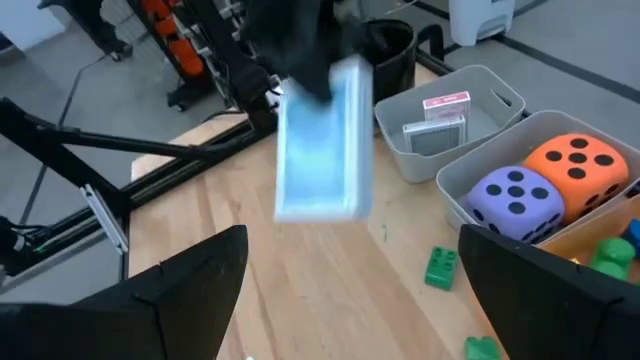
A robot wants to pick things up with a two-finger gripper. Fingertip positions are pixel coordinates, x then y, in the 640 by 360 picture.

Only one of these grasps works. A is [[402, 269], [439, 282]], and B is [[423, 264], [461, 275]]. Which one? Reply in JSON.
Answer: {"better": "B", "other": "finger_hits_object"}

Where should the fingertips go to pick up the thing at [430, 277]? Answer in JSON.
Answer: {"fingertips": [[421, 263], [464, 276]]}

